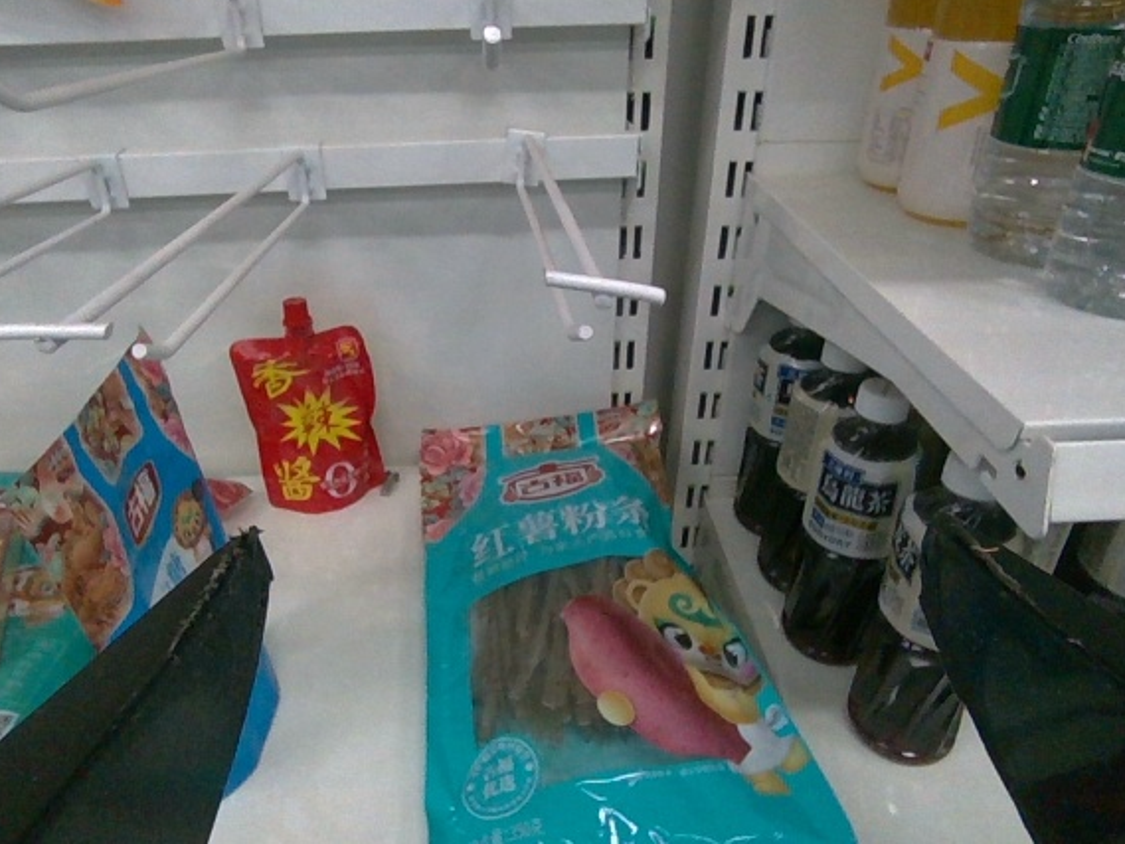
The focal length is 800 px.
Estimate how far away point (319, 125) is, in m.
0.54
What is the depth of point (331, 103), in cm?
53.1
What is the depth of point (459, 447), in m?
0.66
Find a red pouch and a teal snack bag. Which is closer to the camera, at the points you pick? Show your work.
Red pouch: pixel (309, 390), depth ≈ 59.5 cm
Teal snack bag: pixel (604, 706), depth ≈ 41.8 cm
Depths: 41.8 < 59.5
Closer: teal snack bag
